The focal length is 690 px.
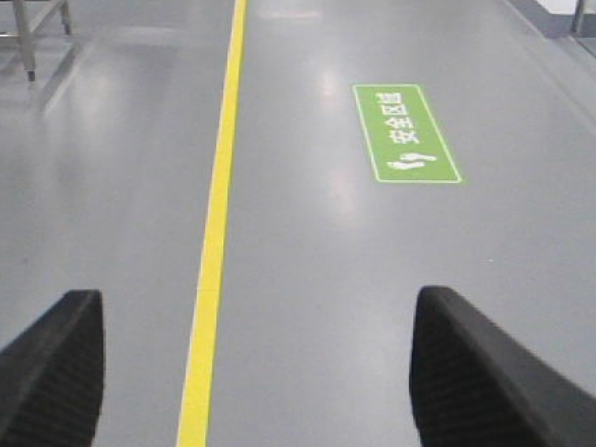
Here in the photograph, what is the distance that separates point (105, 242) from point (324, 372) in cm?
72.8

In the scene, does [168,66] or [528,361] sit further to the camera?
[168,66]

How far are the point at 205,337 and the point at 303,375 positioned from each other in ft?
0.799

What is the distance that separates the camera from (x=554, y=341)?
5.374ft

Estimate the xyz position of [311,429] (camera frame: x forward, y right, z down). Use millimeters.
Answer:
(1401, 26, 402)

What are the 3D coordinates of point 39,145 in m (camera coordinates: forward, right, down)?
(2.306, -0.884, -0.265)

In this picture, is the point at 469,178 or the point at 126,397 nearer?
the point at 126,397

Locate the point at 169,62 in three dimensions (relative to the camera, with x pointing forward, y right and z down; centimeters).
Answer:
(296.1, -56.4, -71.0)

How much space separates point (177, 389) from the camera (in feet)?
4.806

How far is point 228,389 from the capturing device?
147.0 cm

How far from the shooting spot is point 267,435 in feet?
4.534

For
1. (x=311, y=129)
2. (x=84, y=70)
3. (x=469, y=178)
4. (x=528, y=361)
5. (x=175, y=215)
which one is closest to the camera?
(x=528, y=361)

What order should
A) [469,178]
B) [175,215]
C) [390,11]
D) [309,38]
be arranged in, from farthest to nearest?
[390,11] > [309,38] > [469,178] > [175,215]

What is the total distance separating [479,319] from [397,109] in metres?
2.587

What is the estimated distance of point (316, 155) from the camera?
7.587ft

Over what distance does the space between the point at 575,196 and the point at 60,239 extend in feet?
5.007

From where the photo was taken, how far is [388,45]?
10.559ft

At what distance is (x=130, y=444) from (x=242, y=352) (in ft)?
1.041

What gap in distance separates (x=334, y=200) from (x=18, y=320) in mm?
949

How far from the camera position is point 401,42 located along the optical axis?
325.9cm

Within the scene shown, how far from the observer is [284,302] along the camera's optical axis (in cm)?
170.1

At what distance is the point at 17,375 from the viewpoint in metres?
0.087

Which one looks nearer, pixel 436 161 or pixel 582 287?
pixel 582 287
